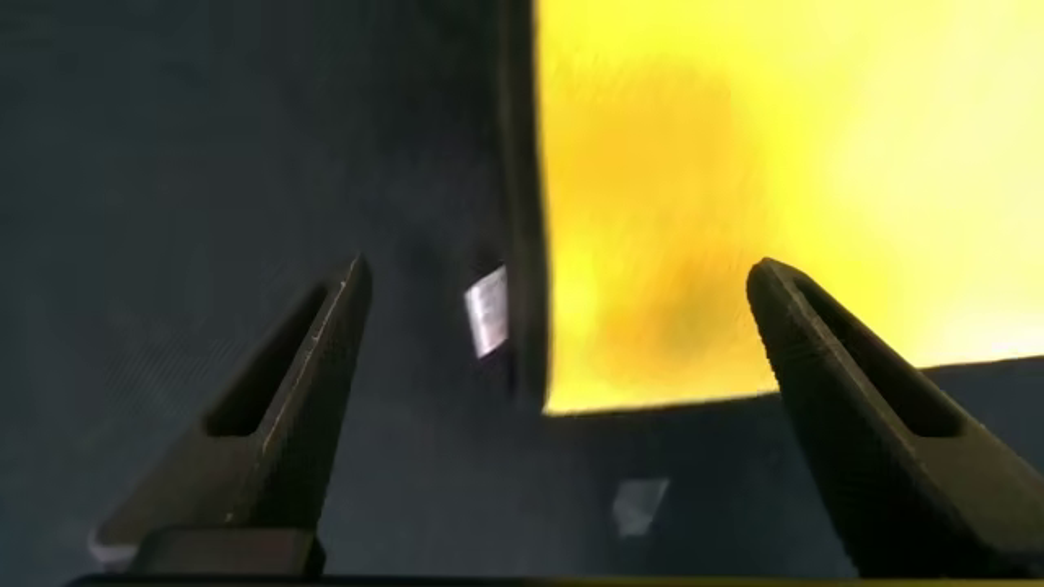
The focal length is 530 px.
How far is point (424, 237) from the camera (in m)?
0.163
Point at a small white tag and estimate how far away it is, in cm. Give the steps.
Position in the image: (486, 294)
Opposite edges: (485, 278), (488, 353)
Size in the image = √((488 - 485)² + (353 - 278)²) = 75 px
Actual size ≈ 2.6 cm
Distance = focal length · actual size / size in the image = 530 · 2.6 / 75 = 18.4 cm
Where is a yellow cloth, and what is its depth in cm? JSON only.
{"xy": [800, 131], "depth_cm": 15.1}
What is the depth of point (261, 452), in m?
0.072
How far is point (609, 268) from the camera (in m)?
0.163
